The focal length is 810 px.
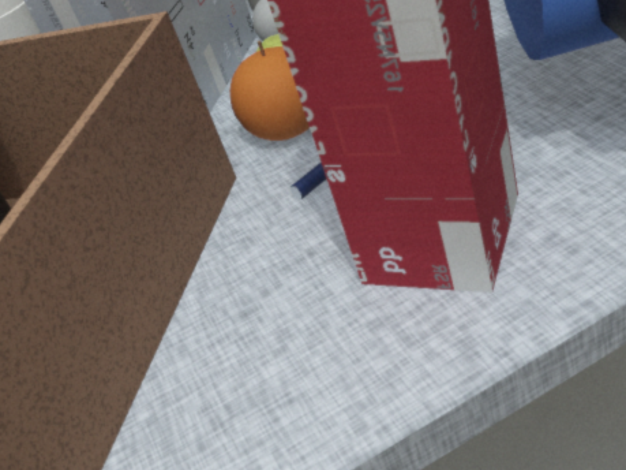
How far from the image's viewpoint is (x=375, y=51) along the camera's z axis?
31.7cm

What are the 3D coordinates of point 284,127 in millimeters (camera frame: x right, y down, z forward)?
(-18, -69, 515)

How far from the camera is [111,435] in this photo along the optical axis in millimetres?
381

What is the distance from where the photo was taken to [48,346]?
342 mm

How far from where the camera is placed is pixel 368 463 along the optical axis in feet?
1.123

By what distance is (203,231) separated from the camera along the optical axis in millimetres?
479

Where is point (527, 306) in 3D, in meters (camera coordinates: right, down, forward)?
(0.099, 0.033, 0.377)

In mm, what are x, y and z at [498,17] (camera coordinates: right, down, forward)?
(135, -158, 589)

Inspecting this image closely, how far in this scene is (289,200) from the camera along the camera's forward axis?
0.491 m

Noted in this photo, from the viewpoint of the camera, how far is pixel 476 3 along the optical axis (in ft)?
1.136

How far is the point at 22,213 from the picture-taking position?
331 mm

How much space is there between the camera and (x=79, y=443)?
0.359 metres
